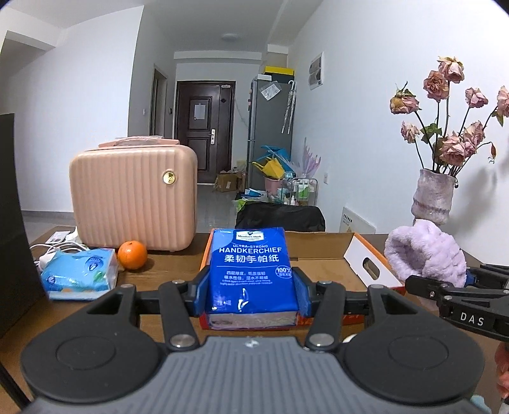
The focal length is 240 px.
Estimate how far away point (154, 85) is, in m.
3.082
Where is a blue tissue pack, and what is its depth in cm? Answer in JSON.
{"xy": [251, 289], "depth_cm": 12.6}
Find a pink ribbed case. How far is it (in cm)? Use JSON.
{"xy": [124, 199], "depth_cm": 45.4}
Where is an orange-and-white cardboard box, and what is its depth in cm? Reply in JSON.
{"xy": [345, 259], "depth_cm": 53.3}
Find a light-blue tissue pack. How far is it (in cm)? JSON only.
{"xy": [83, 275], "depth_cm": 31.2}
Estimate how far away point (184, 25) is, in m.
2.571
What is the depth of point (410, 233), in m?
0.188
